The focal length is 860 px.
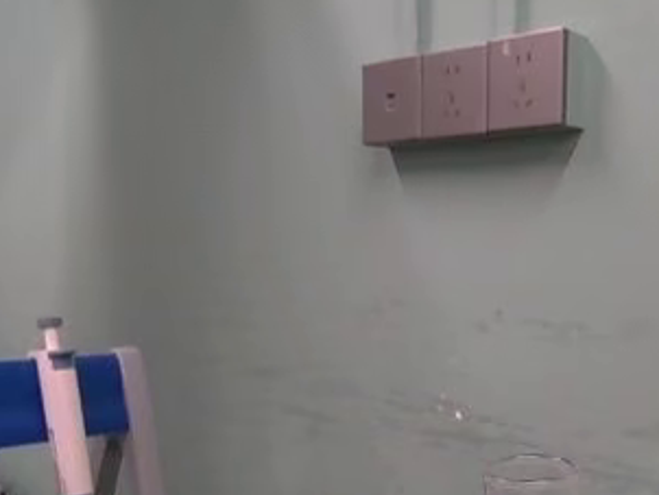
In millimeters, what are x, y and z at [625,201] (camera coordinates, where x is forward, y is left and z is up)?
(767, -269, 44)

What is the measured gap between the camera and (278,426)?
115.5 centimetres

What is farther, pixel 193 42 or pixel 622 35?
pixel 193 42

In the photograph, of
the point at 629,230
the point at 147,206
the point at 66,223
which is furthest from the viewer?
the point at 66,223

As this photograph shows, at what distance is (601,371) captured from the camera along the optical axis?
78.0 centimetres

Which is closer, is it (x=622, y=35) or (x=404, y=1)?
(x=622, y=35)

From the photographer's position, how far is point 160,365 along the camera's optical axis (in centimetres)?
137.2

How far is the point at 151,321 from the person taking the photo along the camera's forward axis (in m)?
1.392

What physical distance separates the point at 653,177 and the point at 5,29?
1.379 m

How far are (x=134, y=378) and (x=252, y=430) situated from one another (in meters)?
0.432

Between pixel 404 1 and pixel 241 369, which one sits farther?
pixel 241 369

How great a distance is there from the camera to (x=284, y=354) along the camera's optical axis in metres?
1.142

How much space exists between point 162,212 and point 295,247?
1.028ft

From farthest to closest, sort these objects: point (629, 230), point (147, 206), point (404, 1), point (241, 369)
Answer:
point (147, 206)
point (241, 369)
point (404, 1)
point (629, 230)

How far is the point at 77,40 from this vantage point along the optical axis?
1556 millimetres

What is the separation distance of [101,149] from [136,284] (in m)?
0.236

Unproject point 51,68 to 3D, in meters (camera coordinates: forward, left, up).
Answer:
(1.627, 0.465, 0.298)

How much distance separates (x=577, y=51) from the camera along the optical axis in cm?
80.9

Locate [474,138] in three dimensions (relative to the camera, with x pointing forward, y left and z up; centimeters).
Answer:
(89.8, -15.1, 11.2)

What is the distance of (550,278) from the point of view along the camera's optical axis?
32.61 inches

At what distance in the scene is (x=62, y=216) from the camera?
5.264ft

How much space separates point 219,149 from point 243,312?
0.748 feet

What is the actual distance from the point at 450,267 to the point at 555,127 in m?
0.202
